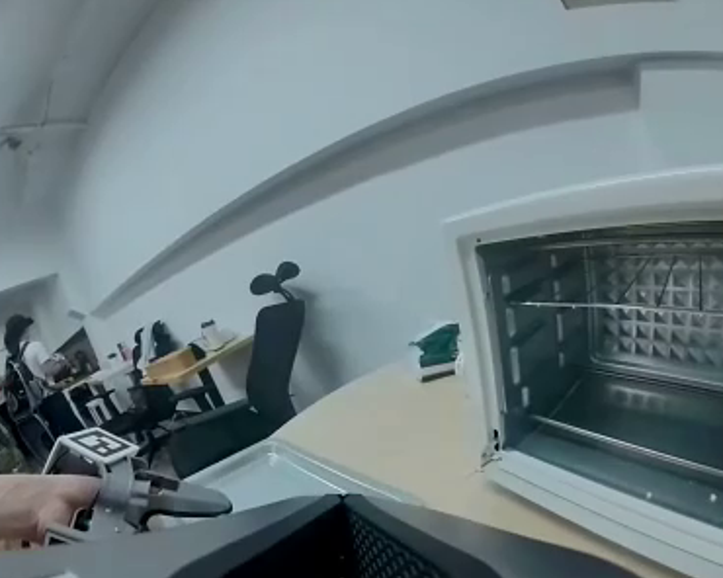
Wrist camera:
Input: Which one is closer up, point (372,229) or point (139,284)?
Output: point (372,229)
Input: Give an estimate of the distance between point (540,352) and point (165,301). No need to be exact.
Output: 9 ft
Input: Which is further off, point (540,352) or point (165,301)?
Output: point (165,301)
Input: How far into the scene is point (393,354), counting from the camera? No need to be exact.
Output: 5 ft
Input: Is point (194,227) in excess of 11 ft from the lens? Return a boolean.
Output: false
Input: distance from camera to point (215,235)? No need to be exact.
Output: 6 ft
